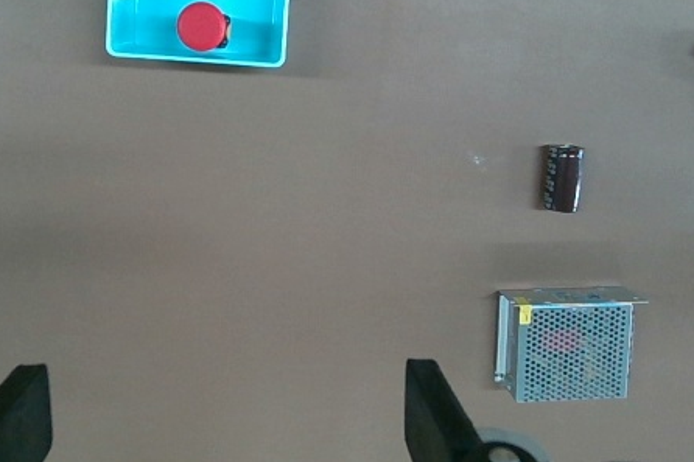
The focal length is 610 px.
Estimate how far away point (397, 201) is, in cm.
57.8
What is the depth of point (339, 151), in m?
0.569
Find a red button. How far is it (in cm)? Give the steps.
Pixel: (199, 21)
Endpoints: (178, 26), (226, 26)
Size in pixels = 226 - 178 = 48 px
True size ~ 3.8 cm
Distance from the camera = focal length * true size / size in pixels = 610 * 3.8 / 48 = 48.3 cm
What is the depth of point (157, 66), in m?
0.553
